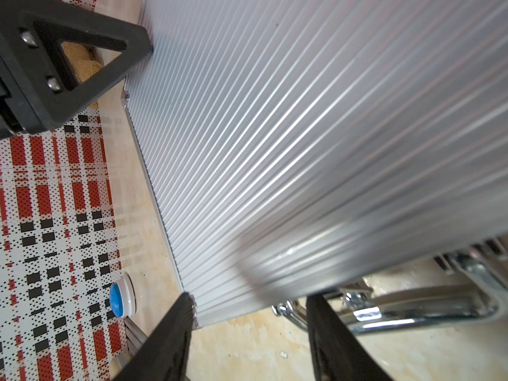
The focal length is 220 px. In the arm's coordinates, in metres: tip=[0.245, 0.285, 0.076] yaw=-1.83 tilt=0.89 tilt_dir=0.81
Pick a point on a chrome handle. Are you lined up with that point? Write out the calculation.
Chrome handle: at (438, 308)
Where the gripper would land if lowered vertically: (260, 300)
Gap right in the image ≈ 0.057 m
Gap up in the image ≈ 0.001 m
Image right, in the arm's axes = (cos(yaw), sin(yaw)) = (cos(-1.83), sin(-1.83)) = (-0.256, -0.967)
Image up, in the arm's axes = (-sin(yaw), cos(yaw)) = (0.967, -0.256)
Move = gap right × image right + gap up × image up = 0.057 × (-0.256, -0.967) + 0.001 × (0.967, -0.256) = (-0.014, -0.055) m
Target = tip + move = (0.245, 0.285) + (-0.014, -0.055) = (0.231, 0.230) m
Length of the move = √((-0.014)² + (-0.055)²) = 0.057 m
Lined up (within 0.02 m)? 0.057 ≥ 0.02, so no
